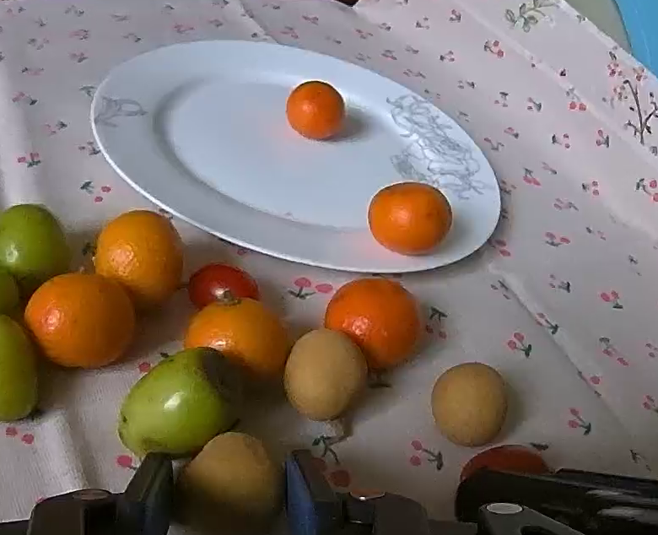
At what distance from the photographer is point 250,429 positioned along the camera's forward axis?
0.182 m

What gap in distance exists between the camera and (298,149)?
307 mm

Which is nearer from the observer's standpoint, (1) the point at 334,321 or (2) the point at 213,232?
(1) the point at 334,321

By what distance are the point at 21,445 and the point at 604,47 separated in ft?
1.274

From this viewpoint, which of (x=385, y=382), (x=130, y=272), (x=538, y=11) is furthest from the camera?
(x=538, y=11)

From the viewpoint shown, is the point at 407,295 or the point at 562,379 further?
the point at 562,379

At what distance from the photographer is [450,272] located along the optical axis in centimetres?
26.9

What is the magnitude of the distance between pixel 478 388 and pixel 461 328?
0.053m

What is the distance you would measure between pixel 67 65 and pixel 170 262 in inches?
7.73

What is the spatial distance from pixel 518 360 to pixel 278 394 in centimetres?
10.1

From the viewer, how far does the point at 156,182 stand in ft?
0.793

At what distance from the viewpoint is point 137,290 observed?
192mm

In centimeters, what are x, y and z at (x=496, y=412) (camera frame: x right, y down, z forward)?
(5.4, 4.5, 19.2)

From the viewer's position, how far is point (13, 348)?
15.6 centimetres

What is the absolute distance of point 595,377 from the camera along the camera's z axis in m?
0.245

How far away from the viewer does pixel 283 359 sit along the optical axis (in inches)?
7.32

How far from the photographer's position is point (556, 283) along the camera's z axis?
28.8 centimetres

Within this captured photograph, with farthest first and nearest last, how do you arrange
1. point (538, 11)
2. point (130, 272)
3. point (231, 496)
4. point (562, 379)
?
point (538, 11)
point (562, 379)
point (130, 272)
point (231, 496)

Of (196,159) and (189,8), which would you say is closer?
(196,159)

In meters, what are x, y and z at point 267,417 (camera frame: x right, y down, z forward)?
(-0.018, 0.045, 0.186)

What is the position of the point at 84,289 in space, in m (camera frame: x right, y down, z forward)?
(-0.070, 0.006, 0.172)

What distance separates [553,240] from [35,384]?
0.851 feet

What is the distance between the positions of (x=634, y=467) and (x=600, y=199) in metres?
0.213
